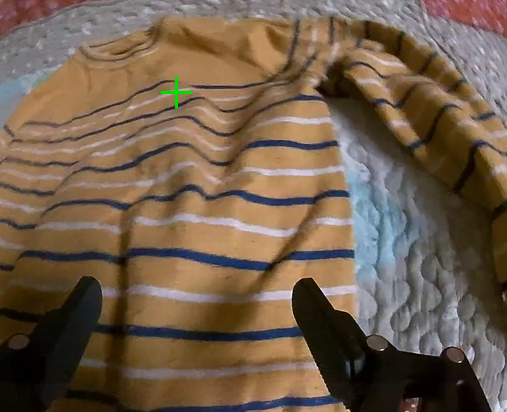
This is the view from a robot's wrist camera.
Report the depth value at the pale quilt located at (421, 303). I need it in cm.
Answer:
around 15.8 cm
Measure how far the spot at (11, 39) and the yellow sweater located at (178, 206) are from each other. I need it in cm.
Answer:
around 48.7 cm
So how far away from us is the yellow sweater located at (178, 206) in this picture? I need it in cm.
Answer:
around 17.7 cm
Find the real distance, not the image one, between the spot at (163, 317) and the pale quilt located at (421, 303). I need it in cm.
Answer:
around 15.1 cm
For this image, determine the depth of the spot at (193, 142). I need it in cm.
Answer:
around 22.0 cm
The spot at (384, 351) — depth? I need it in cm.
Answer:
around 7.4 cm
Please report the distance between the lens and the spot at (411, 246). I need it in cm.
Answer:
around 17.7 cm
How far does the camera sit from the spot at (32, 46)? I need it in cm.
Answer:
around 34.1 cm
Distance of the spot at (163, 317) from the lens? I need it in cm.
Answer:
around 14.0 cm
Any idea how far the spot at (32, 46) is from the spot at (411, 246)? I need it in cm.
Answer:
around 56.5 cm
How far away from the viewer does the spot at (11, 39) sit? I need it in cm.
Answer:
around 33.2 cm
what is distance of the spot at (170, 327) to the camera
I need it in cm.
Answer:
around 13.9 cm
